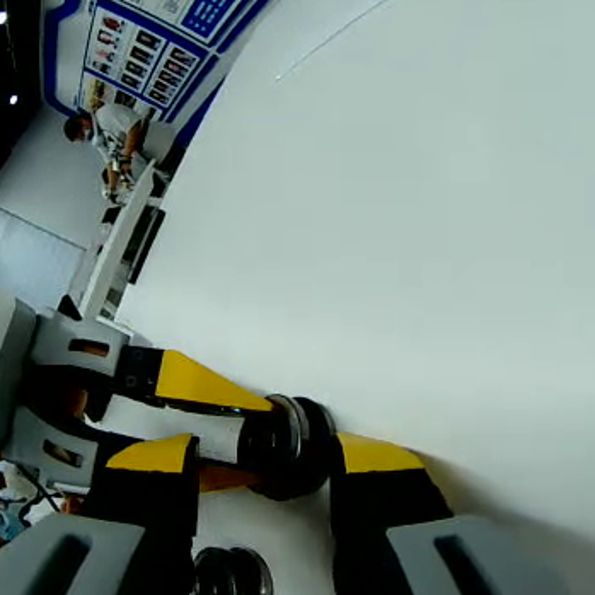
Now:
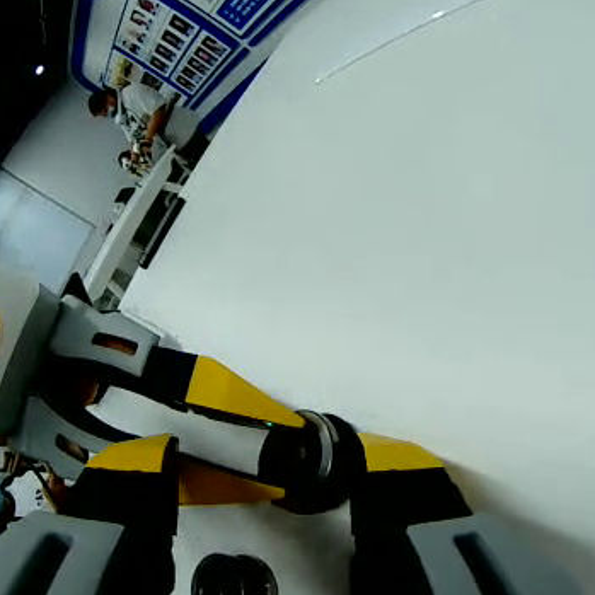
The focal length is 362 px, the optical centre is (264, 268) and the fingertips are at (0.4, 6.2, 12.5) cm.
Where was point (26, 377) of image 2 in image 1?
[12, 388]
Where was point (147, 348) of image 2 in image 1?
[118, 348]
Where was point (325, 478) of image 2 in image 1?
[297, 459]
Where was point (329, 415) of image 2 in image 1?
[299, 398]
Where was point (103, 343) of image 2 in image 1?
[78, 348]
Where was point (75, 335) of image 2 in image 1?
[53, 343]
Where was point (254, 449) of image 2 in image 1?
[232, 438]
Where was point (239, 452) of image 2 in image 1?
[218, 442]
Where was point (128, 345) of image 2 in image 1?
[101, 347]
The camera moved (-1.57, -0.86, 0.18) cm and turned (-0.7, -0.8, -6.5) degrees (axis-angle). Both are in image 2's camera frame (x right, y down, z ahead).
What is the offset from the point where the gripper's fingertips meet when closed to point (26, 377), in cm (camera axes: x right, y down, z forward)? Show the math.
In image 1: (12, 388)
Lens distortion: large, but it has little effect on this depth
With the camera's turn undone = (12, 388) rotated by (0.7, 0.8, 6.5) degrees = (9, 353)
Parallax in y = 353 - 377 = -24 px
Pixels from centre = 353 - 268 = 85 px
Depth = (focal length · move down - pixels from centre · move ahead) / parallax = (362 · (-0.86) - 85 · 0.18) / (-24) = (-311.32 - 15.3) / (-24) = -326.62 / (-24) = 13.6 cm
Right of the camera ≈ -11.0 cm
Down from the camera ≈ 5.1 cm
Offset = (right, down, depth) - fingertips = (-11.0, 5.1, 13.6) - (0.4, 6.2, 12.5) = (-11.4, -1.1, 1.1) cm
Between the fingers? no
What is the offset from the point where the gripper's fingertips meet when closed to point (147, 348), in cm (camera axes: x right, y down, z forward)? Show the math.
In image 1: (118, 348)
Lens distortion: too large to triangulate
Depth ≈ 14.2 cm
Right of the camera ≈ -4.8 cm
Down from the camera ≈ 3.3 cm
Offset = (right, down, depth) - fingertips = (-4.8, 3.3, 14.2) - (0.4, 6.2, 12.5) = (-5.2, -2.9, 1.7) cm
Between the fingers? no
